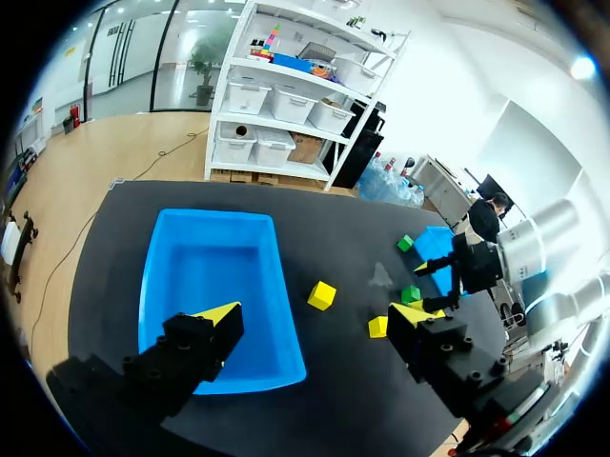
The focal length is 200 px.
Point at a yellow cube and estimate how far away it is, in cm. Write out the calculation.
Location: (322, 294)
Edge pixels: (316, 307), (328, 284)
Size in the image = sqrt((328 - 316)**2 + (307 - 284)**2) = 26 px
True size ~ 4.0 cm
Depth = focal length * true size / size in the image = 200 * 4.0 / 26 = 30.8 cm
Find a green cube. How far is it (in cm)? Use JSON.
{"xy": [412, 294], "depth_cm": 36.2}
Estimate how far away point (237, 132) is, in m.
1.200
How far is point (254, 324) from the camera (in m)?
0.246
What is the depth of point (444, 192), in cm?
264.6
